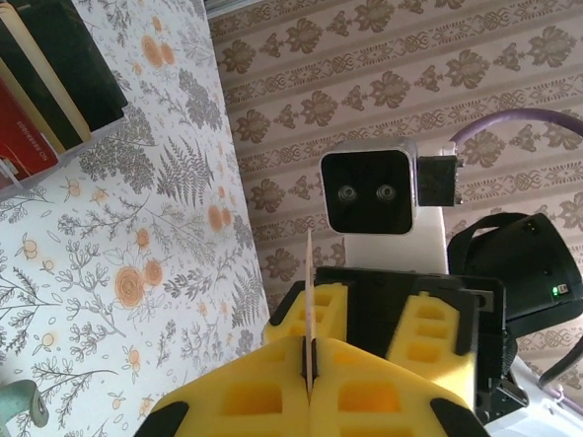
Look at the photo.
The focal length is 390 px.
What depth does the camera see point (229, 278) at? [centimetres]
Roughly 58.2 centimetres
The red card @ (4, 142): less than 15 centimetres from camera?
No
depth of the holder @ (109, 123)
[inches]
Roughly 11.7 inches
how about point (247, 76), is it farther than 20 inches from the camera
Yes
